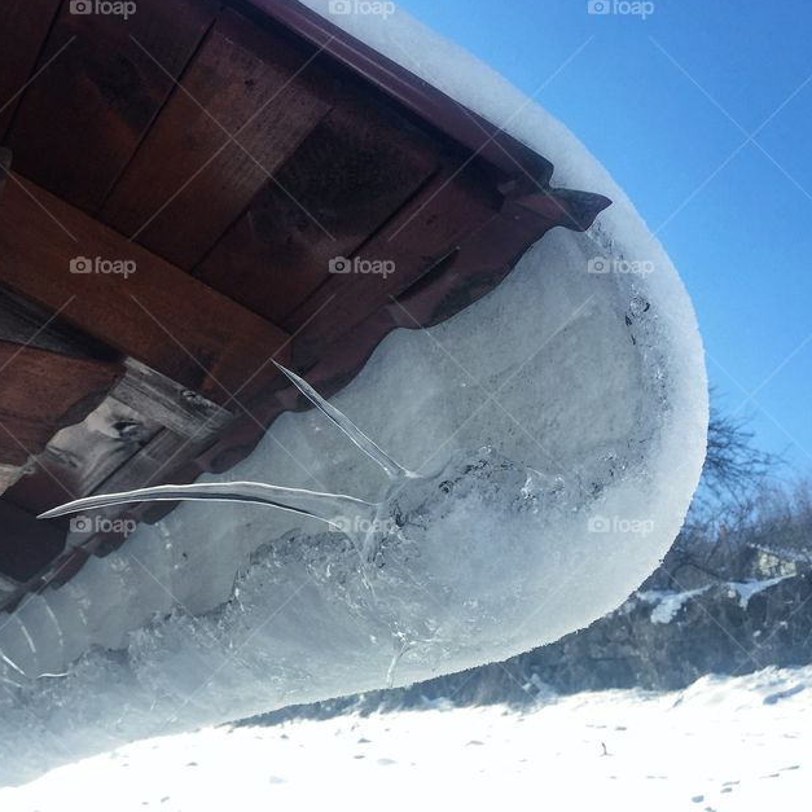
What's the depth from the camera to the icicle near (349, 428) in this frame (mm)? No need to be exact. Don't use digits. One thousand one hundred seventy-eight millimetres
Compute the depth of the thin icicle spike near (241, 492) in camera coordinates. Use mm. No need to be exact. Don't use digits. One thousand one hundred eighty-five millimetres
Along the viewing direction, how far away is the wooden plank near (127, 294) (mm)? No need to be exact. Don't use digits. One thousand three hundred twenty-three millimetres
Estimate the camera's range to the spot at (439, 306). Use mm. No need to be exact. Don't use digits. One thousand one hundred ninety millimetres
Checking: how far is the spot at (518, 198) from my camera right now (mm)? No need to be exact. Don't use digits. One thousand eighty-six millimetres
